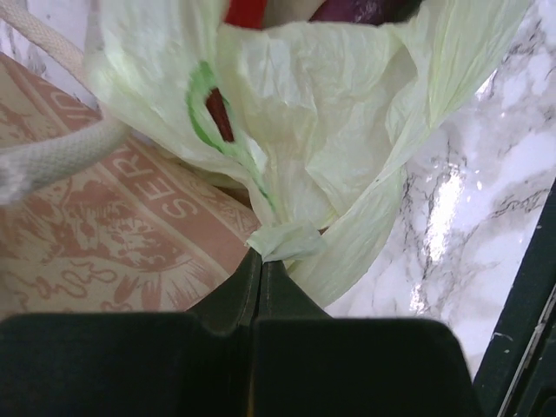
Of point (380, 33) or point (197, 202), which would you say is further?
point (197, 202)

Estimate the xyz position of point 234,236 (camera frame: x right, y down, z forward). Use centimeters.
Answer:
(-2.7, 1.4, 20.5)

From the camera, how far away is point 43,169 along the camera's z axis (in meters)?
0.097

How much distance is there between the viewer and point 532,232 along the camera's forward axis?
0.262 meters

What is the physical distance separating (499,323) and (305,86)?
0.846ft

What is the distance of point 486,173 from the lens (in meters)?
0.261

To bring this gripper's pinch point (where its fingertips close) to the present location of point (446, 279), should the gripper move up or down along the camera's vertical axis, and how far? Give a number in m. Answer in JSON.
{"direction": "down", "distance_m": 0.037}

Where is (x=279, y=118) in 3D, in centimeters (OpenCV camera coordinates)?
(-0.1, -5.0, 18.0)

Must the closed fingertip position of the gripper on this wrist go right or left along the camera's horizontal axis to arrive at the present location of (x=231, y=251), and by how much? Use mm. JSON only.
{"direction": "left", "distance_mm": 21}

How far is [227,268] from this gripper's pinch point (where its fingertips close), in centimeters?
3.9

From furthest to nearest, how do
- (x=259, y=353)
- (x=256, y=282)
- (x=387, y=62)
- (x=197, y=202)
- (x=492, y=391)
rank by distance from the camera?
1. (x=492, y=391)
2. (x=197, y=202)
3. (x=387, y=62)
4. (x=256, y=282)
5. (x=259, y=353)

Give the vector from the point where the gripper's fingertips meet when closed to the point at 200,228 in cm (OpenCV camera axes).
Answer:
(-4.0, -0.9, 4.6)

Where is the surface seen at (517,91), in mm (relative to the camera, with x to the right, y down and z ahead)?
(172, -88, 244)

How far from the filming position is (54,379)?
0.098 ft

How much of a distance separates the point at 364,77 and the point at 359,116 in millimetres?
21

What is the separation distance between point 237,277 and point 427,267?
229 mm

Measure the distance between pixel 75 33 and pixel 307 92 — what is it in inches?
10.45

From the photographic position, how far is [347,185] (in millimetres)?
178

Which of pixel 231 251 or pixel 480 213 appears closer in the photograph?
pixel 231 251

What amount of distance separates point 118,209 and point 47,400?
164mm

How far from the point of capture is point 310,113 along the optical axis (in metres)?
0.180

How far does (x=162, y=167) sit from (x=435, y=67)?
17.3cm

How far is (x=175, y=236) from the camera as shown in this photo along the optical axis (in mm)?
183

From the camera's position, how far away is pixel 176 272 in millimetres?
164

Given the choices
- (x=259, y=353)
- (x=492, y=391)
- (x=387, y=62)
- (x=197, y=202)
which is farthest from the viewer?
(x=492, y=391)

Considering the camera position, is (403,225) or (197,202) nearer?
(197,202)

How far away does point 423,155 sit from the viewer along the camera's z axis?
268 millimetres
